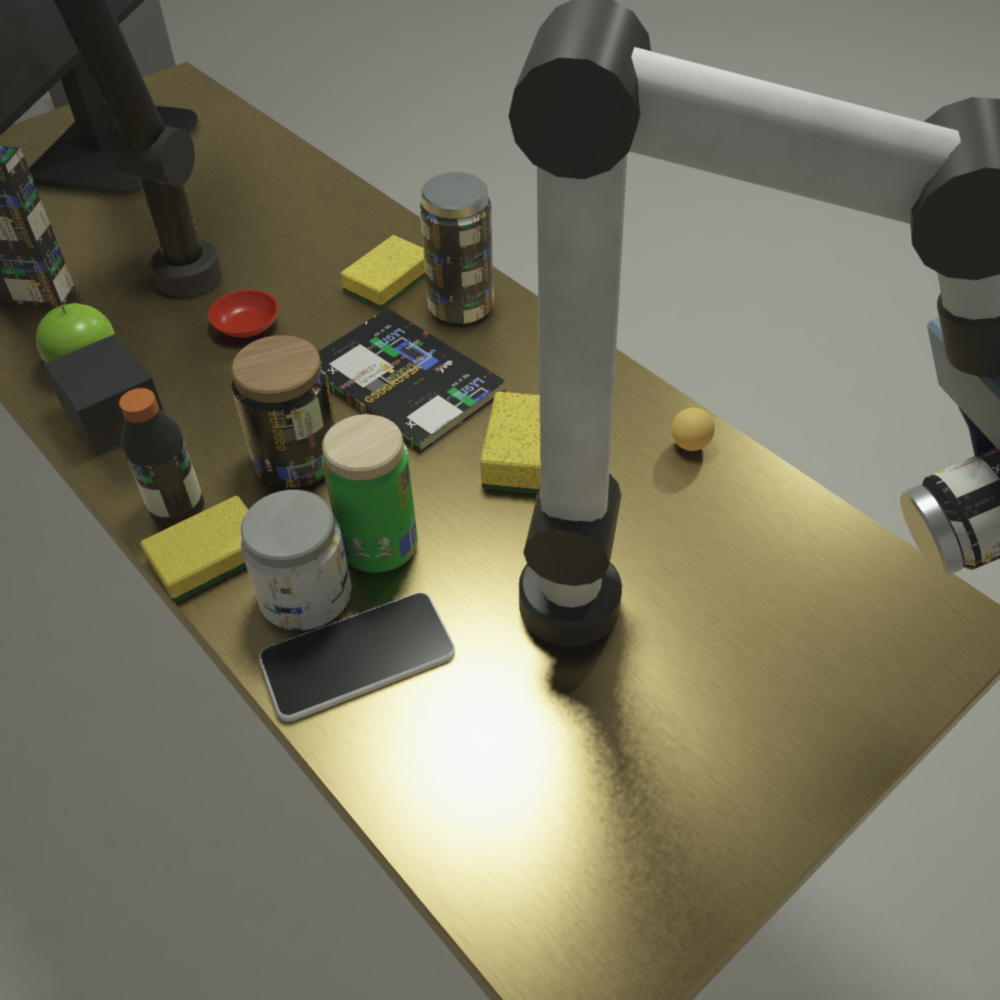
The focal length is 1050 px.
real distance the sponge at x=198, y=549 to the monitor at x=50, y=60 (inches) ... 29.3
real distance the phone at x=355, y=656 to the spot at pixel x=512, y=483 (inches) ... 9.3
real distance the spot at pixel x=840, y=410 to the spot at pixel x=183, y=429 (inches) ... 68.8
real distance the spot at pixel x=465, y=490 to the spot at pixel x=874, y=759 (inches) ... 17.3
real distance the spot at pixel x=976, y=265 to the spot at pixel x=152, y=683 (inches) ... 68.3
